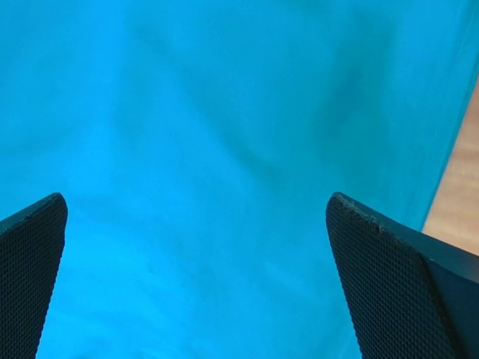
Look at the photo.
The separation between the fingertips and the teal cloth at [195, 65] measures 13.3 cm.
